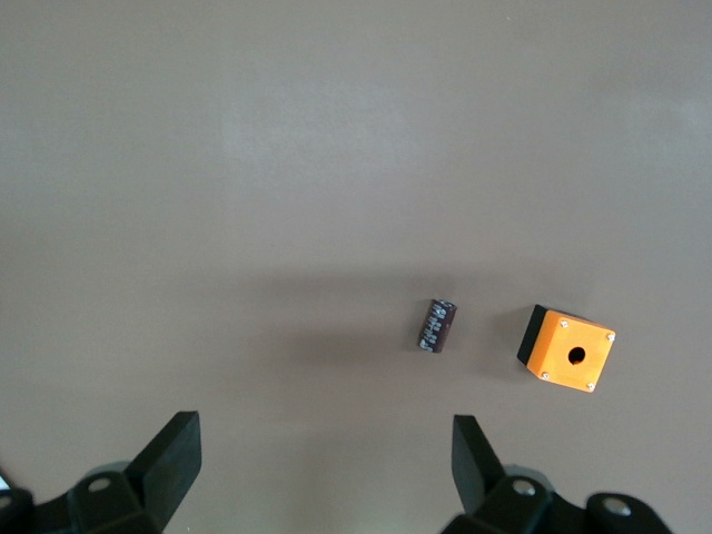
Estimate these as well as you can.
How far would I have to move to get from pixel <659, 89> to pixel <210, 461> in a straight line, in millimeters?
Roughly 725 mm

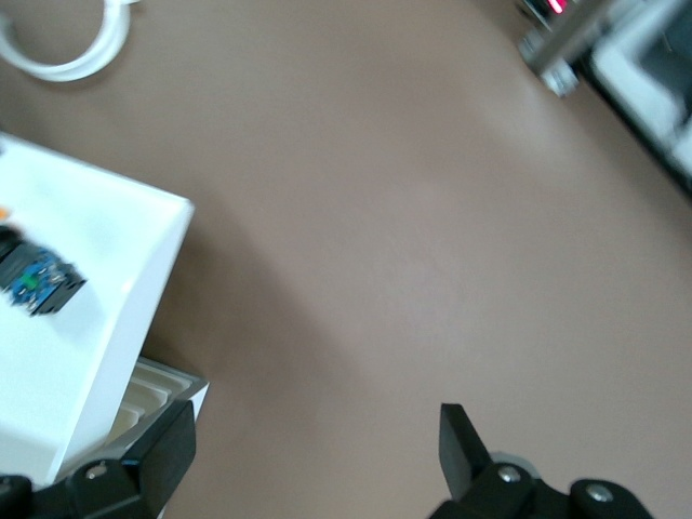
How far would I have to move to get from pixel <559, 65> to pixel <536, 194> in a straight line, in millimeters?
Roughly 156 mm

